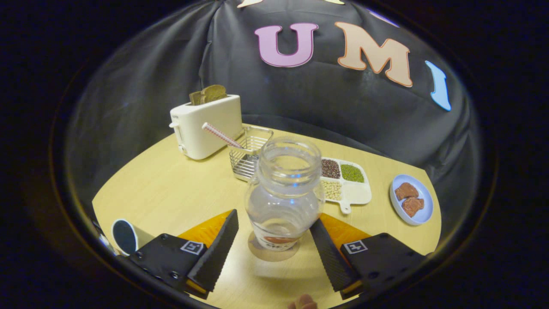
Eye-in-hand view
Q: Tell me which of the surface at (x=171, y=169) and the wooden table seen at (x=171, y=189) sits nearer to the lens. Use a full sentence.
A: The nearer to the camera, of the surface at (x=171, y=169) and the wooden table seen at (x=171, y=189), is the wooden table seen at (x=171, y=189).
Q: What's the 3D distance the round coaster seen at (x=273, y=254) to the striped straw seen at (x=221, y=134)? Use a full sentence.
A: The distance separating the round coaster seen at (x=273, y=254) and the striped straw seen at (x=221, y=134) is roughly 23.5 cm.
Q: Taking depth into account, what's the distance between the surface at (x=178, y=192) and the white toaster seen at (x=197, y=141)? Use a full sentence.
A: The 3D distance between the surface at (x=178, y=192) and the white toaster seen at (x=197, y=141) comes to 15.5 cm.
Q: From the camera, how far is the surface at (x=318, y=124)? Use a full sentence.
A: Measured from the camera, the surface at (x=318, y=124) is 61.2 cm away.
Q: From the camera, how far is the white toaster seen at (x=197, y=141)? Use a full sentence.
A: From the viewpoint of this photo, the white toaster seen at (x=197, y=141) is 32.1 cm away.
Q: Of the round coaster seen at (x=273, y=254) and the striped straw seen at (x=221, y=134), which is a longer way from the camera? Use a full sentence.
A: Seen from the camera, of the round coaster seen at (x=273, y=254) and the striped straw seen at (x=221, y=134) the further one is the striped straw.
Q: i need the depth for the surface at (x=178, y=192)
Use a full sentence.
A: In camera coordinates, the surface at (x=178, y=192) has a depth of 25.4 cm.
Q: depth of the surface at (x=263, y=59)
Use a full sentence.
A: The camera is separated from the surface at (x=263, y=59) by 50.0 cm.
